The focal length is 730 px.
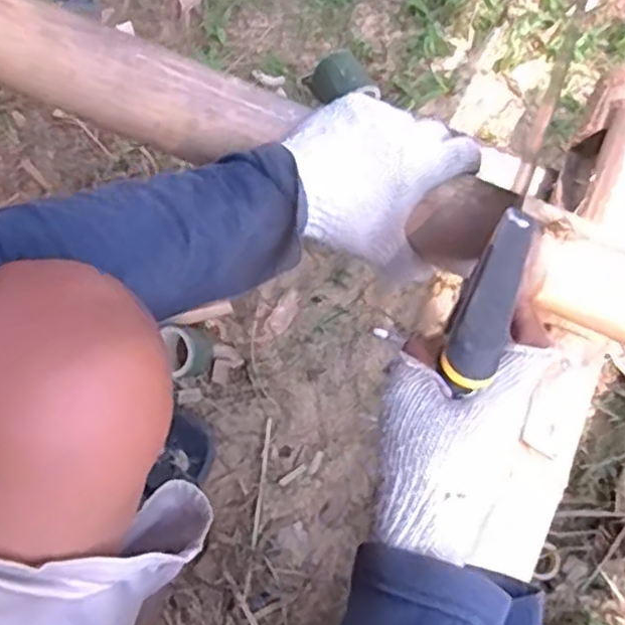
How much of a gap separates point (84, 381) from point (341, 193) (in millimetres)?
265

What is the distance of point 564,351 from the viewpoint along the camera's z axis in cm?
57.9

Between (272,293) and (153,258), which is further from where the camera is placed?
(272,293)

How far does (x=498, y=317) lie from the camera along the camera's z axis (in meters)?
0.371

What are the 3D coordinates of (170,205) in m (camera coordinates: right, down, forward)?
(-0.083, -0.063, 0.431)

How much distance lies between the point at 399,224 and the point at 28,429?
1.082 ft

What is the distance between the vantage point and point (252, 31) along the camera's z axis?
2.935ft

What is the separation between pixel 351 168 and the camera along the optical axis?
505 millimetres

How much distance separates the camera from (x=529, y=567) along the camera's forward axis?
55.6cm

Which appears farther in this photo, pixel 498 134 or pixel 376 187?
pixel 498 134

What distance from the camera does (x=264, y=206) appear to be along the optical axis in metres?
0.470

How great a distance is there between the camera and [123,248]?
410 millimetres

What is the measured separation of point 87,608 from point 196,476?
0.382 metres

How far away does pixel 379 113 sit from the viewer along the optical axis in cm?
52.6

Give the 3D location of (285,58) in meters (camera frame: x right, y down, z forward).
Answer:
(-0.033, -0.308, 0.892)

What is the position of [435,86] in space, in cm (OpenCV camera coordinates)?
(14.3, -26.4, 85.5)

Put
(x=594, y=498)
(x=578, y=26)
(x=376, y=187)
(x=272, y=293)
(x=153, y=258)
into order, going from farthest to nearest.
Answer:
(x=578, y=26) → (x=272, y=293) → (x=594, y=498) → (x=376, y=187) → (x=153, y=258)

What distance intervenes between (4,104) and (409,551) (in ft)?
2.463

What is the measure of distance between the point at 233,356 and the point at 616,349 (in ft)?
1.306

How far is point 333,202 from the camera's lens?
19.63 inches

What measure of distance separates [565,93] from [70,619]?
76.8cm

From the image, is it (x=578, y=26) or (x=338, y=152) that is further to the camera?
(x=578, y=26)

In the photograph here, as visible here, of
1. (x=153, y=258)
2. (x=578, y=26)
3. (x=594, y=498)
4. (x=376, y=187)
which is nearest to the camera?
(x=153, y=258)
